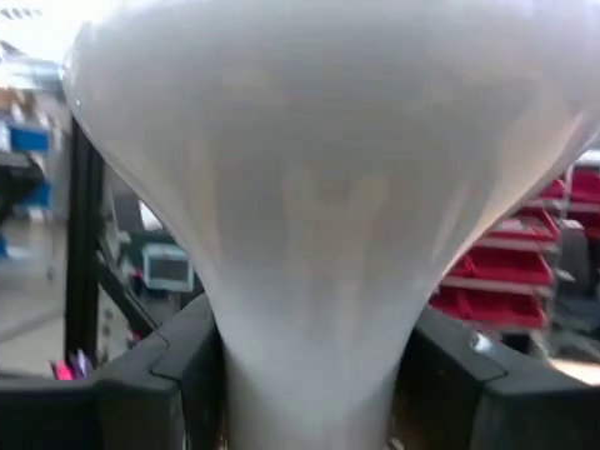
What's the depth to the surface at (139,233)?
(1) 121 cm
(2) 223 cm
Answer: 2
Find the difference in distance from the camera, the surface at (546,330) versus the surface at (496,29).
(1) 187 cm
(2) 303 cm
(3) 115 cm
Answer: 2
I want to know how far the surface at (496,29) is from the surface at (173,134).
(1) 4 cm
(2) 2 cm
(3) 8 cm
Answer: 1
